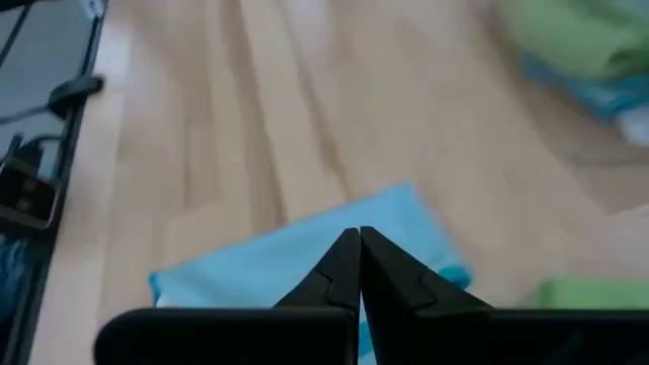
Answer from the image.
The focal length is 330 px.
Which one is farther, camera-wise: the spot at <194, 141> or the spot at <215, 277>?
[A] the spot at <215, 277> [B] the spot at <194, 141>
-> B
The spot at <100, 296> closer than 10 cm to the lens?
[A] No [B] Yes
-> A
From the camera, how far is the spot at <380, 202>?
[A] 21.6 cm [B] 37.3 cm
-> A
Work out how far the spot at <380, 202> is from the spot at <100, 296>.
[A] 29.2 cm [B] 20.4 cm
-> B
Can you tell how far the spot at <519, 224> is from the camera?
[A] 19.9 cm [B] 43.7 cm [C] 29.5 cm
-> A
